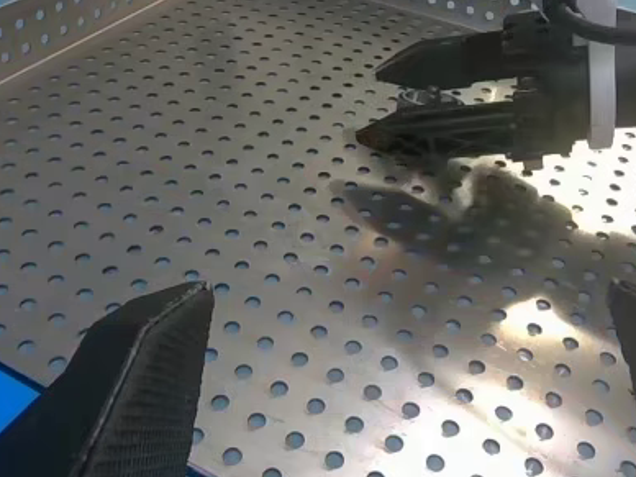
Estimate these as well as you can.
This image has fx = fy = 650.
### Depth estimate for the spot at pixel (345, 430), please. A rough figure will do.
0.21 m

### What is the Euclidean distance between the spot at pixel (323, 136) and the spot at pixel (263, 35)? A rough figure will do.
0.13 m

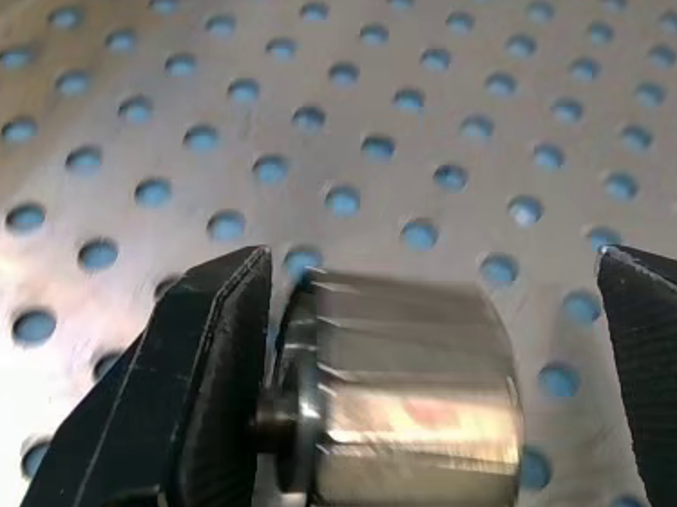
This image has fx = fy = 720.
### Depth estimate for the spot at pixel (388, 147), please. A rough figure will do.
0.14 m

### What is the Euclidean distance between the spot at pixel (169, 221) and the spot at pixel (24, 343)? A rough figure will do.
0.03 m

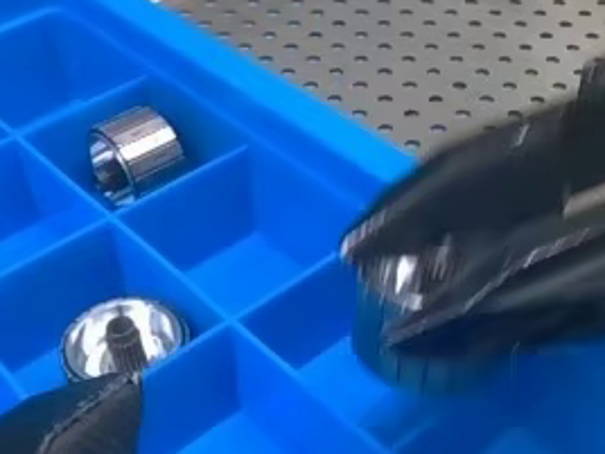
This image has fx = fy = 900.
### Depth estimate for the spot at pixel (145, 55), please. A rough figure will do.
0.31 m

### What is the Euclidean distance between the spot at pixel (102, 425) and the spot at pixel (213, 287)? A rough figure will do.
0.18 m

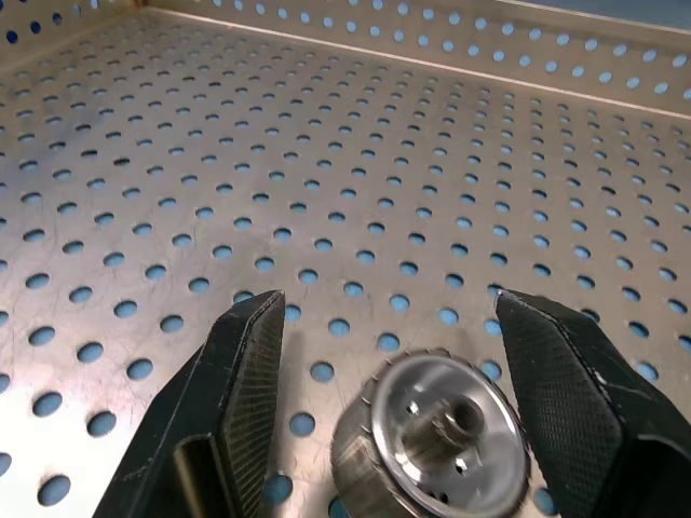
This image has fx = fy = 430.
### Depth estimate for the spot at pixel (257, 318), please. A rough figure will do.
0.09 m

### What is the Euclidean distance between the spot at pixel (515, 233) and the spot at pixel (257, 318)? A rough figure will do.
0.11 m

